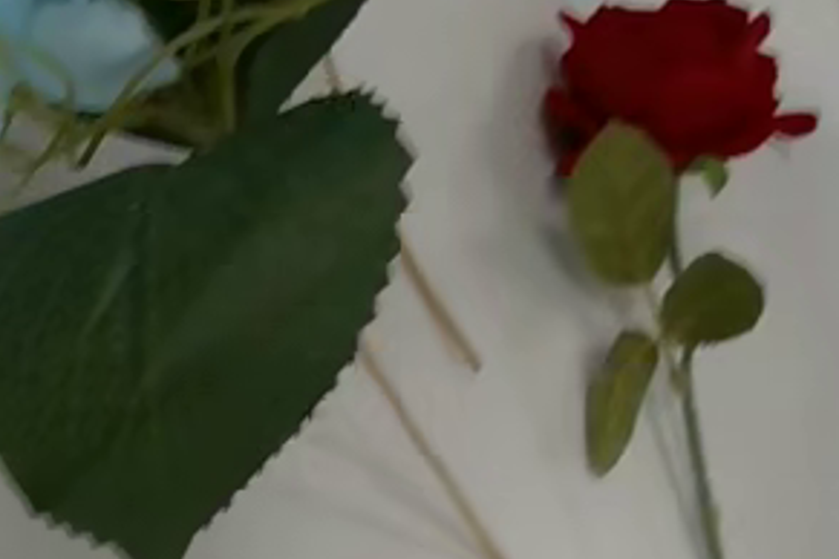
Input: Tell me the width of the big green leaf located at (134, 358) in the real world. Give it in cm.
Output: 5.8 cm
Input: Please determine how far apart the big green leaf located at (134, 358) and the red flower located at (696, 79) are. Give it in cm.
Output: 27.6 cm
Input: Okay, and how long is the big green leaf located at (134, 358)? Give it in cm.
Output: 8.3 cm
